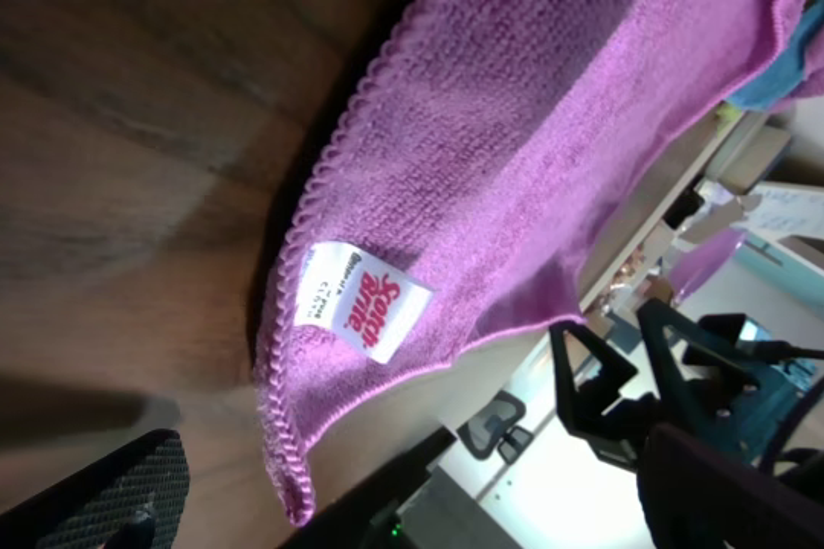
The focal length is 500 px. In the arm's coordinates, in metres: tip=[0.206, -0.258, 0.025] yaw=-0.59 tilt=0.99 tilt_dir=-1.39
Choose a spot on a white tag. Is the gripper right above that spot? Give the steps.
White tag: at (360, 299)
Where the gripper would land: (286, 338)
Offset right in the image ≈ 0.016 m
Offset up in the image ≈ 0.005 m
Image right, in the arm's axes = (cos(yaw), sin(yaw)) = (cos(-0.59), sin(-0.59)) = (0.831, -0.556)
Image up, in the arm's axes = (-sin(yaw), cos(yaw)) = (0.556, 0.831)
Move = offset right × image right + offset up × image up = 0.016 × (0.831, -0.556) + 0.005 × (0.556, 0.831) = (0.016, -0.005) m
Goal = tip + move = (0.206, -0.258) + (0.016, -0.005) = (0.222, -0.263) m
Distance to move = √(0.016² + (-0.005)²) = 0.017 m
Lined up (within 0.02 m)? 0.017 < 0.02, so yes
